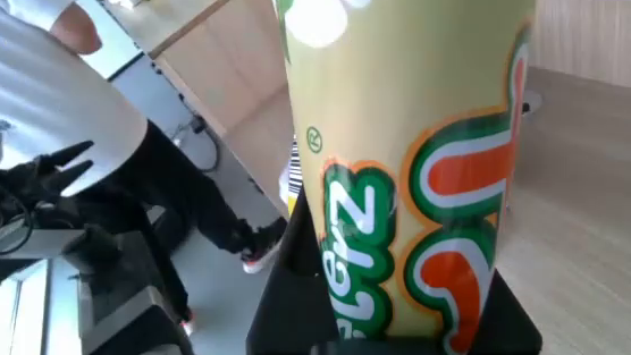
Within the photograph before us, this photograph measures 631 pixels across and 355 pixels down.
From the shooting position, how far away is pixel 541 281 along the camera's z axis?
1.303ft

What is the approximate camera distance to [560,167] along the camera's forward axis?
470 mm

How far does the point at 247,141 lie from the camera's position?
0.91 metres

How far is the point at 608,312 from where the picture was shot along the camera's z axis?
0.35 m

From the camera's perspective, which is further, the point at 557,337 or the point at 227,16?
the point at 227,16

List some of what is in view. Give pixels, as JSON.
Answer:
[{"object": "pouch", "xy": [426, 149]}]

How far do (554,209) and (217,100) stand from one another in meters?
0.80

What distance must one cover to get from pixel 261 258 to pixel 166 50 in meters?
1.00

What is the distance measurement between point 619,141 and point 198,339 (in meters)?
1.67

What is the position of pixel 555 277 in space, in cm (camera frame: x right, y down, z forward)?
(26.6, 11.1, 39.4)

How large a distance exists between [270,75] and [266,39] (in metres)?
0.09

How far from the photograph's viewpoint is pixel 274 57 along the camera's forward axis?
0.98 meters

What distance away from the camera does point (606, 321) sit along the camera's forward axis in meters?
0.35

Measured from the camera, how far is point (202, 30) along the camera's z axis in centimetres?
87.8

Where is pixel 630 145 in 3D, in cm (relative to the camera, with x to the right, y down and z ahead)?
(39.2, -4.0, 44.0)

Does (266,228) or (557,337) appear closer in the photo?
(557,337)

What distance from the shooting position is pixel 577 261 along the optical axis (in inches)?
15.45

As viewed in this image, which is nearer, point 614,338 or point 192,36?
point 614,338
